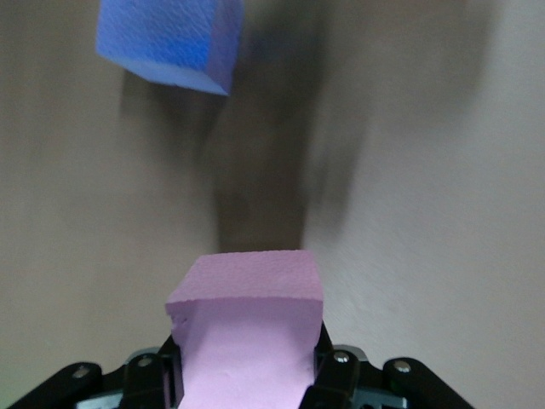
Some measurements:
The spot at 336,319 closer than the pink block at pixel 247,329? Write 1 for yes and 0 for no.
0
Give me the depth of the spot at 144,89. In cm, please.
22.4
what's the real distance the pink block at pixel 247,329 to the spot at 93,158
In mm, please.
180
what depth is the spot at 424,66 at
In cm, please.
20.4
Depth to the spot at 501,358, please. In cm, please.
21.9
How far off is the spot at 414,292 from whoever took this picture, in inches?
8.7
